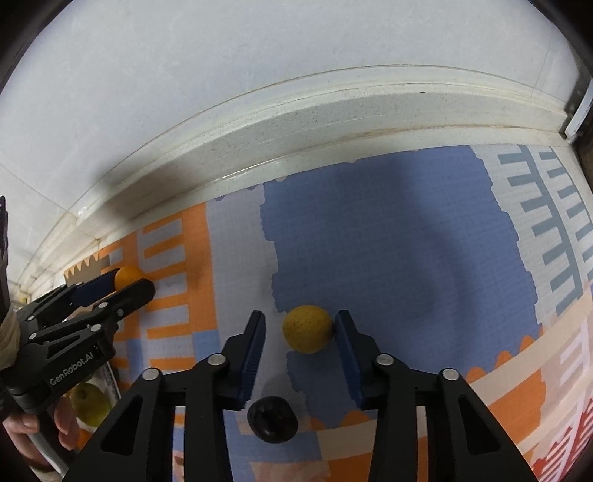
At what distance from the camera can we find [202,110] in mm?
135

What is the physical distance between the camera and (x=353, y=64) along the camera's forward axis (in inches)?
4.75

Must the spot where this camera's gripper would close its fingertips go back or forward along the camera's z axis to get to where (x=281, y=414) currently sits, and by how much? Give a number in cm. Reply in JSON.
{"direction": "back", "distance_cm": 2.6}

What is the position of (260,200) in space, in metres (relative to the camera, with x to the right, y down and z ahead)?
(-0.030, -0.042, 0.167)

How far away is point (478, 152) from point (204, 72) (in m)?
0.232

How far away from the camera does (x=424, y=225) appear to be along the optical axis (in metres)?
0.139

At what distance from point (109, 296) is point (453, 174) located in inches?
10.51

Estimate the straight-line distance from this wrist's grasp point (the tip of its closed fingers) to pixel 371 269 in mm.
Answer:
53

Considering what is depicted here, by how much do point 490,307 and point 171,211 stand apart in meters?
0.272

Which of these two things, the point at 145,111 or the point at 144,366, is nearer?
the point at 145,111

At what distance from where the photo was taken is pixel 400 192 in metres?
0.149

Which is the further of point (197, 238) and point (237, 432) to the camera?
point (197, 238)

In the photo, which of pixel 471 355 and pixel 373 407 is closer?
pixel 373 407

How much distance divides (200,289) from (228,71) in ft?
0.520

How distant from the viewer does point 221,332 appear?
0.473 feet

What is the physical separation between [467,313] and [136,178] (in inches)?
11.18

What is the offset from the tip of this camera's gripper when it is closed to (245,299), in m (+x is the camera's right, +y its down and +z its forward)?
(-0.038, -0.007, 0.019)

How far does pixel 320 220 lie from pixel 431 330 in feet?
0.339

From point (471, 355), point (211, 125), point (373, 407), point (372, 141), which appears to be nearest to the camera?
point (373, 407)

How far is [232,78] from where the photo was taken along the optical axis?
118 millimetres

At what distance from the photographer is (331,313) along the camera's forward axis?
0.443ft

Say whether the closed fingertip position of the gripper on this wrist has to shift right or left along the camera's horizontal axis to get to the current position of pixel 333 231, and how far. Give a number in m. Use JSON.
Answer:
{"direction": "right", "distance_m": 0.021}

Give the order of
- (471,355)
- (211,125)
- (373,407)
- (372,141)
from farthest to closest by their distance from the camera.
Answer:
1. (372,141)
2. (211,125)
3. (471,355)
4. (373,407)

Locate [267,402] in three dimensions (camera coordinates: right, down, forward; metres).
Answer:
(-0.018, 0.081, 0.107)

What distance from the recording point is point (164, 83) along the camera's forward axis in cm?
10.1

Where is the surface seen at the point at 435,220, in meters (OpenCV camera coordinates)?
(0.095, -0.024, 0.139)

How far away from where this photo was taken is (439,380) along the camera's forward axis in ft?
0.207
